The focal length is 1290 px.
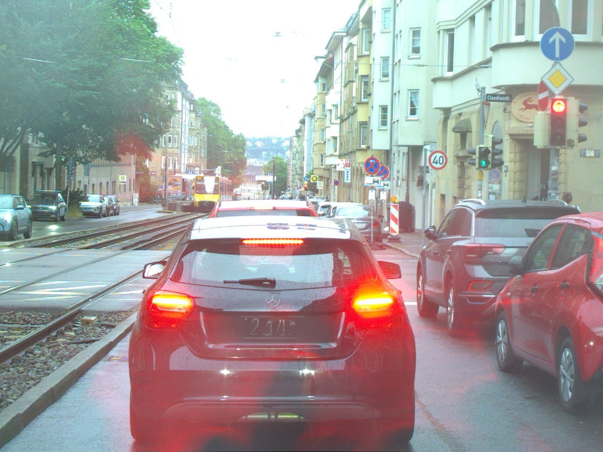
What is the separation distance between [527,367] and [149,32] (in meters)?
64.8

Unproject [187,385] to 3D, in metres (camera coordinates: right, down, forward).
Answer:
(-0.68, 0.94, 7.62)

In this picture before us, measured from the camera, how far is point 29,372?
37.5ft

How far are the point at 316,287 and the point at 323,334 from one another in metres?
0.28

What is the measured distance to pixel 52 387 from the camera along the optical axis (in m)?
10.1

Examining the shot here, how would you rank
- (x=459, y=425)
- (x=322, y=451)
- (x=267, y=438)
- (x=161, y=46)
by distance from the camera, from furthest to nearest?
(x=161, y=46) > (x=459, y=425) > (x=267, y=438) > (x=322, y=451)

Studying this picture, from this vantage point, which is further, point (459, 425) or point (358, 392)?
point (459, 425)

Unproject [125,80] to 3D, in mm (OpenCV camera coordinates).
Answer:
(-8169, -6691, 59768)

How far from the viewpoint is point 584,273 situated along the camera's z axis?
9.46 metres

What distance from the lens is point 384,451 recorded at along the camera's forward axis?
7787mm

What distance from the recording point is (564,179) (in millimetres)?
34313

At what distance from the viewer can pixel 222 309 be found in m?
7.59

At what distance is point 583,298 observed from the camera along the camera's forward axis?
30.5 feet

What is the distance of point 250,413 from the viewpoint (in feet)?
24.7

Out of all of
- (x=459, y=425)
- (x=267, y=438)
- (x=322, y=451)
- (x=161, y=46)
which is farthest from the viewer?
(x=161, y=46)

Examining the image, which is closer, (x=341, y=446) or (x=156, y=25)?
(x=341, y=446)

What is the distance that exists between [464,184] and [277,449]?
39659 mm

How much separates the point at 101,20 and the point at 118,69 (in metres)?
3.48

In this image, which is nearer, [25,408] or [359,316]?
[359,316]

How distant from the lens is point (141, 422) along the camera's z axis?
760cm

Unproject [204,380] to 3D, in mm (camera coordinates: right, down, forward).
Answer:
(-572, 904, 7577)

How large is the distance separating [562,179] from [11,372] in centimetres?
2948

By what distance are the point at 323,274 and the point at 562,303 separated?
9.24ft
